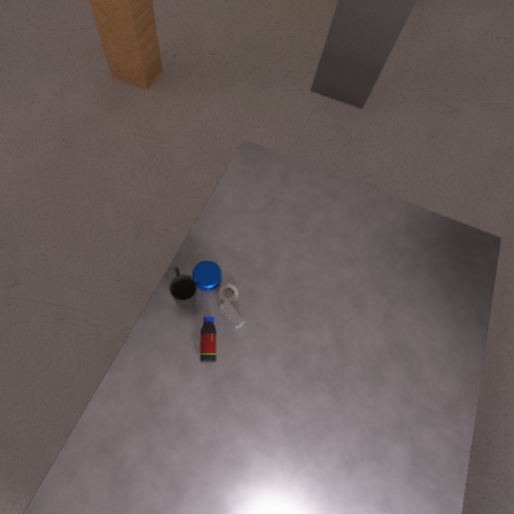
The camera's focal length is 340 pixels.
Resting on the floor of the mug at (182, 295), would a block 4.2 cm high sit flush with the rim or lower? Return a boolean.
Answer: True
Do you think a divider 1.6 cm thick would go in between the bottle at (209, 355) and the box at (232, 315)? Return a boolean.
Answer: True
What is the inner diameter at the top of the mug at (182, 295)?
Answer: 6.9 cm.
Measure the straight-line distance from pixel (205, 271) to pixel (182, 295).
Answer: 9.6 cm.
